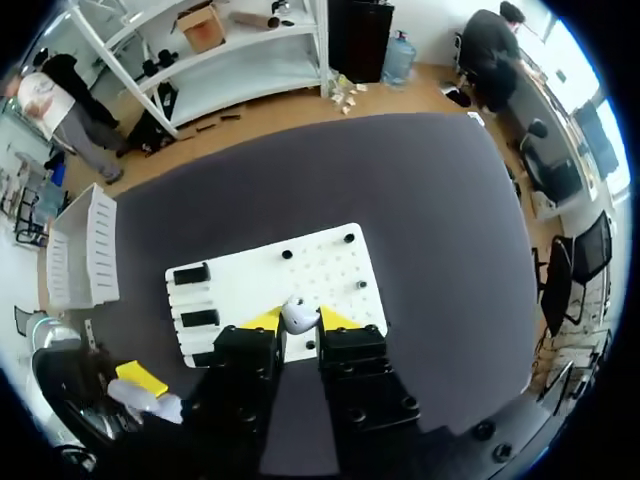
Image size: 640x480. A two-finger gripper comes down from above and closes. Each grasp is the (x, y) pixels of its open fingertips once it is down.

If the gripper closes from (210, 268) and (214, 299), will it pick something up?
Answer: No

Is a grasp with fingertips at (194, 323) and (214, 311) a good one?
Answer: No

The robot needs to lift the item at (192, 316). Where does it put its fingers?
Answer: [[201, 302], [207, 331]]

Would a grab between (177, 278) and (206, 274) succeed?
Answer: No

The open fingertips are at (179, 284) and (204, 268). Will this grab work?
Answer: No

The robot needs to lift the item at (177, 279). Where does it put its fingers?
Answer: [[194, 261], [197, 290]]

